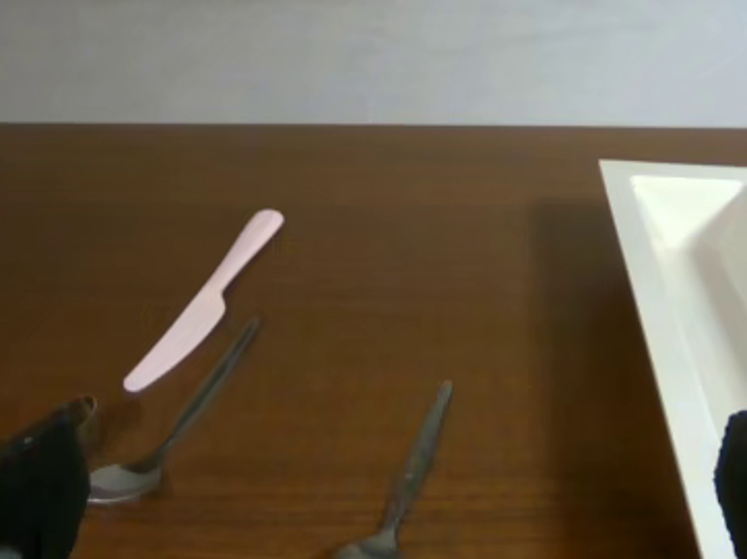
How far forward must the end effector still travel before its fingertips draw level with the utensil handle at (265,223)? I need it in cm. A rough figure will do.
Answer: Something like 34 cm.
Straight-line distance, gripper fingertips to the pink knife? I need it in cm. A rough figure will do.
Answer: Around 31 cm to the pink knife.
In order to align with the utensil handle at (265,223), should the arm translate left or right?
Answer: Easy: left.
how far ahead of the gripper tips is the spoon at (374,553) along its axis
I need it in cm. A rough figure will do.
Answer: 10 cm or so.
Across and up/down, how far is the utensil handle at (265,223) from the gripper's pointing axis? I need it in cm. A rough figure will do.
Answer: Go 10 cm left and 14 cm down.
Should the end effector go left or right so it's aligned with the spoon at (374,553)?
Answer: Confirmed: left.
